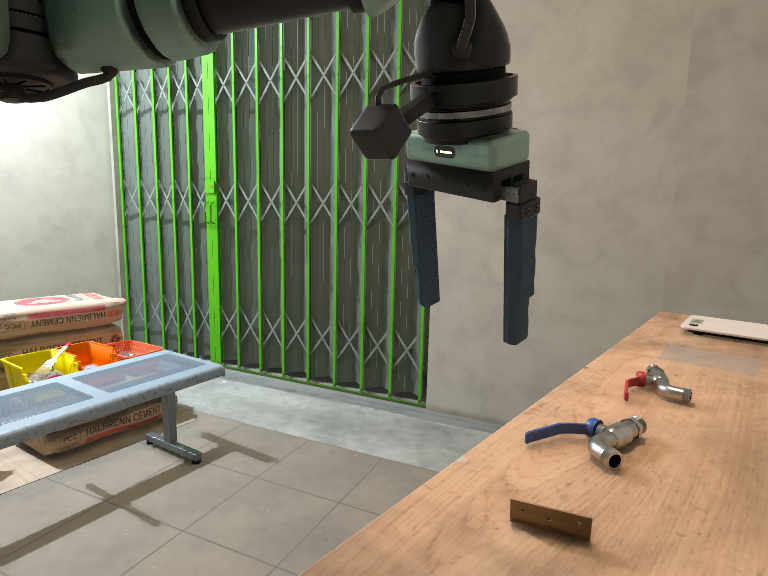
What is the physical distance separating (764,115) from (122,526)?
2.943 metres

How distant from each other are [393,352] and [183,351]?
1702mm

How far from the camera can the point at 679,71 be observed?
219.3 cm

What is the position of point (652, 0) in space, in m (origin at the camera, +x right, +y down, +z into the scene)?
(1.157, -1.239, 2.200)

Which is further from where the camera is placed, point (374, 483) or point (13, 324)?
point (13, 324)

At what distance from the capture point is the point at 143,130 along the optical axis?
364.9cm

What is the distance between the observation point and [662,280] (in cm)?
232.7

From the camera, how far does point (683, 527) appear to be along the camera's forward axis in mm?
437

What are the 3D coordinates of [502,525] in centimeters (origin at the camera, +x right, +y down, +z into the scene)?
(10.1, 20.1, 43.3)

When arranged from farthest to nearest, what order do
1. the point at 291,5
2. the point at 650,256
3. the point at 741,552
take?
the point at 650,256 > the point at 741,552 > the point at 291,5

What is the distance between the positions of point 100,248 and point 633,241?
351.8 cm

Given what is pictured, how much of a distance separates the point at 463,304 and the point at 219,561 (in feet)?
5.439

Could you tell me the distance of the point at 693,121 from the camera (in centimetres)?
219.6

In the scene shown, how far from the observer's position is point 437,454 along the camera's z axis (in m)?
2.394

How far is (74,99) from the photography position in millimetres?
3498

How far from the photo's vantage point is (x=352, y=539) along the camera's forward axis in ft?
1.345

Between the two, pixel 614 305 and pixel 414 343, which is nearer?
pixel 614 305

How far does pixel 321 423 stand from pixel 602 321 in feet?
4.953

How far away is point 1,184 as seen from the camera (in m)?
3.234

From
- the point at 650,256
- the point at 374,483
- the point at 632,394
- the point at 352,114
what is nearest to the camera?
the point at 632,394

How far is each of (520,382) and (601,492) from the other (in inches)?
88.88

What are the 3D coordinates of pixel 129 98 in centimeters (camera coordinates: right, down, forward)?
(-180.6, -134.4, 362.2)

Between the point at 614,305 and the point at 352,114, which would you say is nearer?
the point at 614,305
